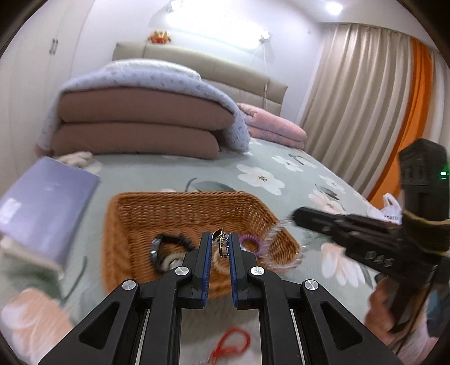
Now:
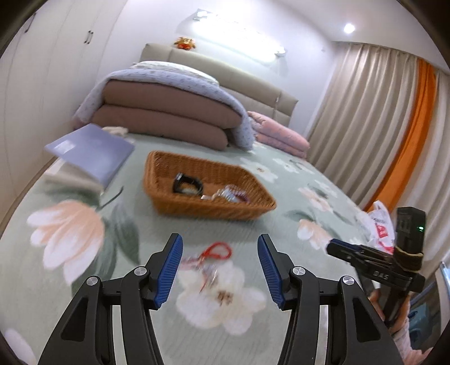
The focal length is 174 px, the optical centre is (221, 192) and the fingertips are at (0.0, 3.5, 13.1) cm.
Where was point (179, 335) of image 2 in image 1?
out of view
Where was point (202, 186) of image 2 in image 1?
[194, 245]
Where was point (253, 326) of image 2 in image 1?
out of view
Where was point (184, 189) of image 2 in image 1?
[167, 256]
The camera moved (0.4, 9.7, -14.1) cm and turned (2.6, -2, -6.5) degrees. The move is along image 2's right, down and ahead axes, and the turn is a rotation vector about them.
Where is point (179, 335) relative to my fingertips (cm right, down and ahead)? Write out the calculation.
In image 1: out of view, so can't triangulate
Depth ≈ 15.3 cm
Right of the camera ≈ -5.1 cm
Down from the camera ≈ 17.4 cm
From the fingertips = (right, down, depth) - fingertips = (-5.1, 17.4, 15.3) - (0.0, 3.5, 13.1) = (-5.1, 13.9, 2.2) cm
Would the fingertips close on that exact spot? no
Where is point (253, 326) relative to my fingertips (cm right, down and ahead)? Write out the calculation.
In image 1: out of view, so can't triangulate
Depth ≈ 19.1 cm
Right of the camera ≈ 4.6 cm
Down from the camera ≈ 19.3 cm
From the fingertips = (right, down, depth) - fingertips = (4.6, 19.3, 19.1) - (0.0, 3.5, 13.1) = (4.6, 15.8, 6.0) cm
Would the fingertips close on that exact spot? no
